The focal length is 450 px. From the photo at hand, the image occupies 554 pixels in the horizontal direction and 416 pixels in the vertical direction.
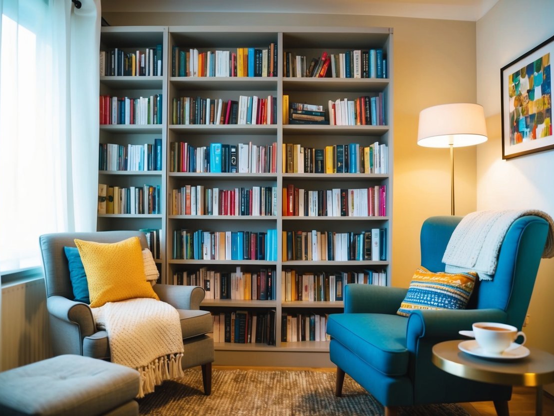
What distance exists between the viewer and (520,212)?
2042 mm

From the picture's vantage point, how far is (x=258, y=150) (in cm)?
326

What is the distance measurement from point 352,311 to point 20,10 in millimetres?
2552

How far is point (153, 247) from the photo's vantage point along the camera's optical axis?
324 centimetres

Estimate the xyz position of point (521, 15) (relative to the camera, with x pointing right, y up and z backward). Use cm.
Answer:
(161, 126, -295)

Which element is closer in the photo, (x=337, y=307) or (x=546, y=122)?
(x=546, y=122)

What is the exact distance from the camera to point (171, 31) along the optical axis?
3182mm

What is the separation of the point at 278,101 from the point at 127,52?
52.2 inches

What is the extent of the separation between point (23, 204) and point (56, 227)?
250mm

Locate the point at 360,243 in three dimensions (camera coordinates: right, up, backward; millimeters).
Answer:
(602, -254, -3254)

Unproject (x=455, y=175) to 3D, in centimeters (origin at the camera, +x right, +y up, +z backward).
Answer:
(141, 25, -355)

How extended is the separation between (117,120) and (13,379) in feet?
6.88

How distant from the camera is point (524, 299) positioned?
6.53 ft

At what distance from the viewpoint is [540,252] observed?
199 cm

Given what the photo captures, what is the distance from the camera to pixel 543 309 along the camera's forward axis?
2.72m

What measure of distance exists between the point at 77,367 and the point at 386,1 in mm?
3237

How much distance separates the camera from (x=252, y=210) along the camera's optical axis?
129 inches

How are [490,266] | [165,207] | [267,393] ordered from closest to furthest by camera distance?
[490,266], [267,393], [165,207]

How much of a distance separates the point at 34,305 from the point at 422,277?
2126mm

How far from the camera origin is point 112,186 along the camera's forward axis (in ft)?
11.4

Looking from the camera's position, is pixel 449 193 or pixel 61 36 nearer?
pixel 61 36

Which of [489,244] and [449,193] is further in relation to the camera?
[449,193]

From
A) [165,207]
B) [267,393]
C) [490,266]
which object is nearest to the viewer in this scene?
[490,266]
